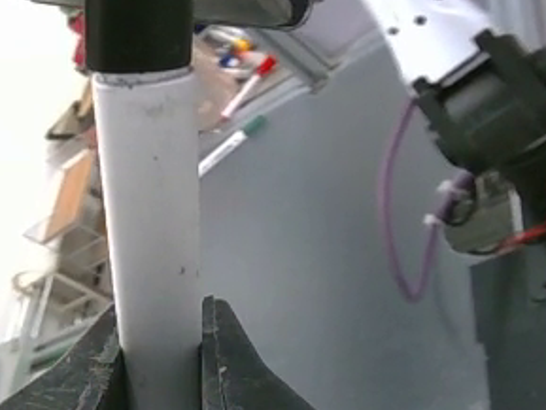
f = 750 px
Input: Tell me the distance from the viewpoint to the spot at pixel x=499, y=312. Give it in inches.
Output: Approximately 21.5 in.
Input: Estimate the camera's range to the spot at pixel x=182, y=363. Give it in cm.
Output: Close to 11.7 cm.
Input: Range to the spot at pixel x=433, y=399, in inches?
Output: 21.6 in from the camera.
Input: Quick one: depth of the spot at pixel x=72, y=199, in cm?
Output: About 243.5 cm.
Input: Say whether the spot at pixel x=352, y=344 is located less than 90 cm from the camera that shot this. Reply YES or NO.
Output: YES.
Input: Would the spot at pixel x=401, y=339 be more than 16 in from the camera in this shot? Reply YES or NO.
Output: YES.
